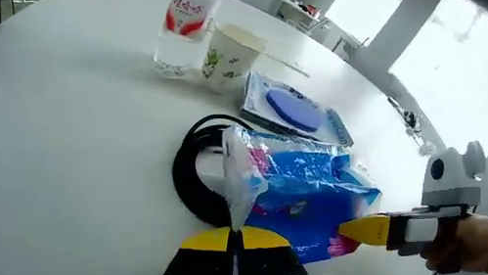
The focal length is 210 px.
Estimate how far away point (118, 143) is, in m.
0.17
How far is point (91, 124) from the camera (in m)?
0.16
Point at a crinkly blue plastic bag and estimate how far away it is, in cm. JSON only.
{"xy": [294, 187], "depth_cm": 13.4}
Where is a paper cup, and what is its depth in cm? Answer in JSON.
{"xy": [234, 50], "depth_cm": 22.6}
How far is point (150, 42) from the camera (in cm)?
29.2
